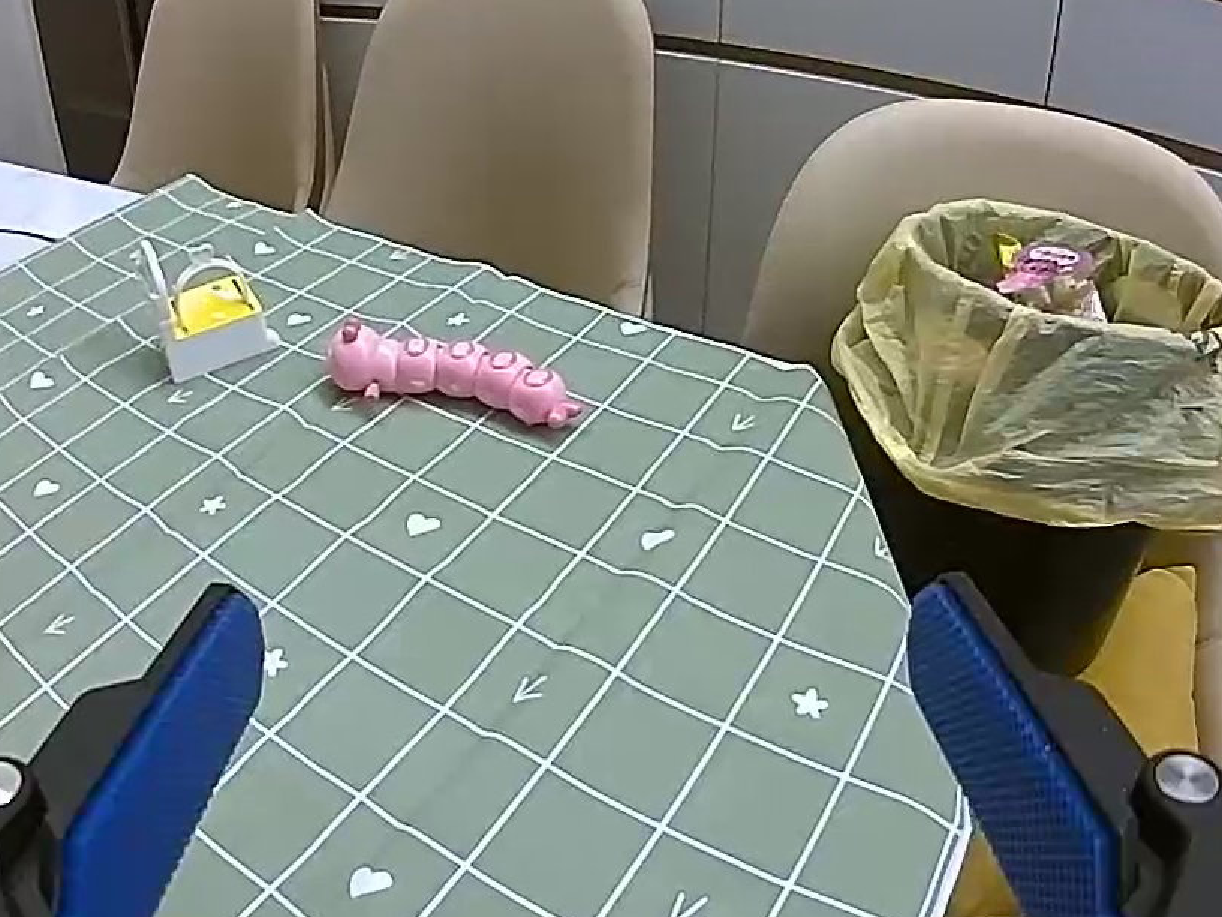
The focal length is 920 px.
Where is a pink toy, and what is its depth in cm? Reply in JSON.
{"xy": [369, 364], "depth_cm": 49.0}
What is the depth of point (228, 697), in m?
0.102
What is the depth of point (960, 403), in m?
0.444
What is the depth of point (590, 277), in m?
1.122
